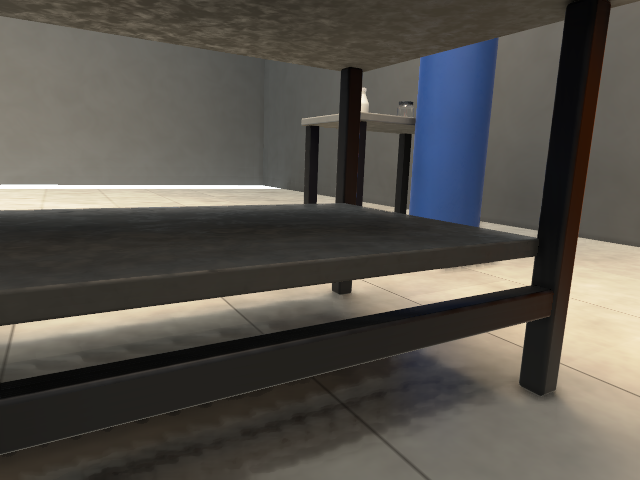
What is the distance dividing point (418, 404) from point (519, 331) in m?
0.58

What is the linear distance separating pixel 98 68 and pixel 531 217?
20.534ft

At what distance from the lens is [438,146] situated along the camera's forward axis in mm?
2068

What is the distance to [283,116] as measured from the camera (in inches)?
284.47

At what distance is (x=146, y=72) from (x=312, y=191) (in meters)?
5.54

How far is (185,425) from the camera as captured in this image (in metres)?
0.80

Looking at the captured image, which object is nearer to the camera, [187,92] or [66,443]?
[66,443]

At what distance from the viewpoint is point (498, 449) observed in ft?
2.49

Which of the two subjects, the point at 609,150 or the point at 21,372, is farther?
the point at 609,150

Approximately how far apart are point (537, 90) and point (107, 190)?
5136 mm

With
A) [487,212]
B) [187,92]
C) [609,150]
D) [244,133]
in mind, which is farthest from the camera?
[244,133]

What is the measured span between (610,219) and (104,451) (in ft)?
10.95

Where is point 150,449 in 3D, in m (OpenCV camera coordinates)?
(-0.282, 0.349, 0.727)

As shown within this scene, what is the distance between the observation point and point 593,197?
310.7 centimetres

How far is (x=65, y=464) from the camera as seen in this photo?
0.69m

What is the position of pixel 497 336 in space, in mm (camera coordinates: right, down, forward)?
(516, 281, 1268)

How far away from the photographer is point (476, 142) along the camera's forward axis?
205.3 cm

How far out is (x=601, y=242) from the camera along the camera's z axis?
118.83 inches

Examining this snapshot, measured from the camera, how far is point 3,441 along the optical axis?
43.4 cm

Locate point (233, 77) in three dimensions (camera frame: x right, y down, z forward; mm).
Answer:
(-1488, -2795, 7502)

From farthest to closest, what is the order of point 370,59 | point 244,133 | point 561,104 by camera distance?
point 244,133, point 370,59, point 561,104

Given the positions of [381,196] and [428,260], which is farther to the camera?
[381,196]

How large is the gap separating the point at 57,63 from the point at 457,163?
6.41m
